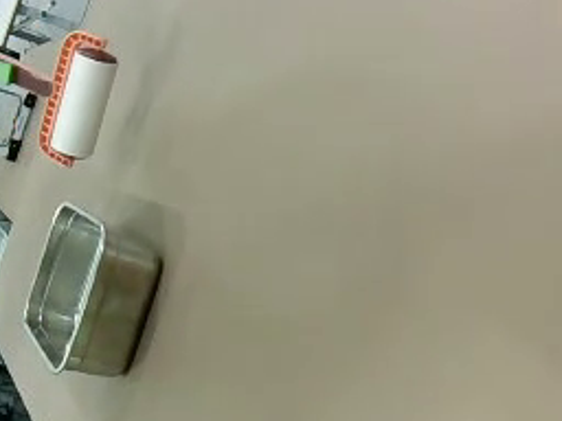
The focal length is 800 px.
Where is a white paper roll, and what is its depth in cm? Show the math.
Position in the image: (93, 66)
Endpoints: (68, 156), (98, 51)
Apparent size = √((98 - 68)² + (156 - 51)²) = 109 px
Real size ≈ 10.7 cm
Distance from the camera = focal length × real size / apparent size = 800 × 10.7 / 109 = 78.5 cm
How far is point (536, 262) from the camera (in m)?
0.30
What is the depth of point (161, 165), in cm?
69.7
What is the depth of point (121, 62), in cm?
91.4
